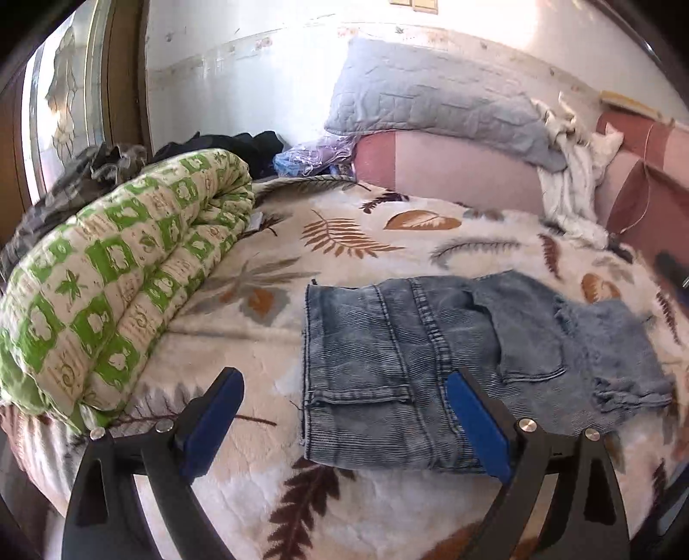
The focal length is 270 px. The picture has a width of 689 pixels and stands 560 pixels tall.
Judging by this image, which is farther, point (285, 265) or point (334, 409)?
point (285, 265)

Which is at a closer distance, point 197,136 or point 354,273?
point 354,273

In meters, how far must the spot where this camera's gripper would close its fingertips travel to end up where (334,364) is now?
0.049

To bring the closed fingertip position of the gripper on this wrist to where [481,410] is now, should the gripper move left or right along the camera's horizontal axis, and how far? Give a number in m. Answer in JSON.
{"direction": "right", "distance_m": 0.049}

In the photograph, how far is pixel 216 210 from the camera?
354 mm

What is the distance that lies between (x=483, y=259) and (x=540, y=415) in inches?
10.97

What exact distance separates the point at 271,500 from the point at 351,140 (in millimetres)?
710

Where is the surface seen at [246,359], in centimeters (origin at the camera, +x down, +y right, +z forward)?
(5.3, -8.2, 21.0)

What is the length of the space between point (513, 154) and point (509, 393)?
645mm

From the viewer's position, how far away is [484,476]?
0.427 ft

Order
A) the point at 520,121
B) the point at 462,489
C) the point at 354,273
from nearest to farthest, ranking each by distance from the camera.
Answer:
the point at 462,489
the point at 354,273
the point at 520,121

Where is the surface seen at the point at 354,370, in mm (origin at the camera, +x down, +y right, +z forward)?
(49, 7, 170)

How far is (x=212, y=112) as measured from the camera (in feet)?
2.403

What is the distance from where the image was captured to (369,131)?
1.850ft

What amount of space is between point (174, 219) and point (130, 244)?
0.074 meters

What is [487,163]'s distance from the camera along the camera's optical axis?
0.528 meters

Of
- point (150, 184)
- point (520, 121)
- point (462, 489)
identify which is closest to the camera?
point (462, 489)

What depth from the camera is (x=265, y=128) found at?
775 mm

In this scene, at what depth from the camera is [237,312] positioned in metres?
0.258

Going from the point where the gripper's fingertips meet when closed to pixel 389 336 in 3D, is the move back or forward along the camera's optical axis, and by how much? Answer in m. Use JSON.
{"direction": "forward", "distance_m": 0.064}

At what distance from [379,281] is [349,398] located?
19.1 centimetres

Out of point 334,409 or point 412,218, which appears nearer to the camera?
point 334,409

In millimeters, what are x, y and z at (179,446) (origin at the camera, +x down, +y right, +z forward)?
(45, -49, 58)

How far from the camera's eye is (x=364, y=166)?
1.953 feet

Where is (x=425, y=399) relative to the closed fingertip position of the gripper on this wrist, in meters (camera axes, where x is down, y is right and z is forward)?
(0.028, 0.051, 0.019)

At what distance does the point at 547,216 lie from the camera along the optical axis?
53.0 centimetres

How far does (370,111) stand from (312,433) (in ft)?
2.115
